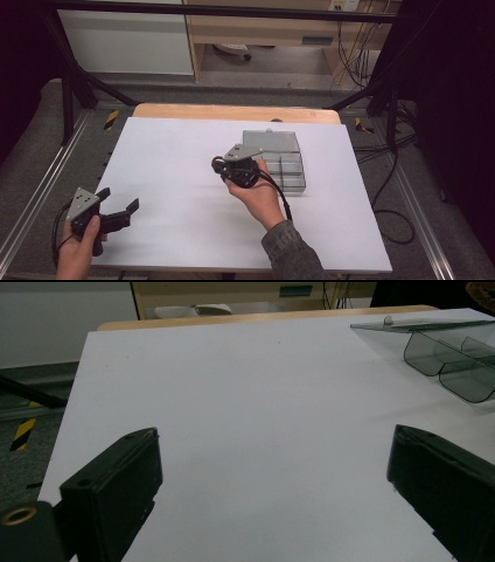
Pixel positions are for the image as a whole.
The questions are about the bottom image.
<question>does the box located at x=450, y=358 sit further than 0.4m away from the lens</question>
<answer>no</answer>
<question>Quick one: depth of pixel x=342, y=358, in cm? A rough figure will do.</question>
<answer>36cm</answer>
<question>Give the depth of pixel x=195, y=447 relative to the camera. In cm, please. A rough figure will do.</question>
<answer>22cm</answer>
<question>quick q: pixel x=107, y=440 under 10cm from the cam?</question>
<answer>no</answer>
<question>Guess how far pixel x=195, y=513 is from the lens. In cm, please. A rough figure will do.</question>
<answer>17cm</answer>
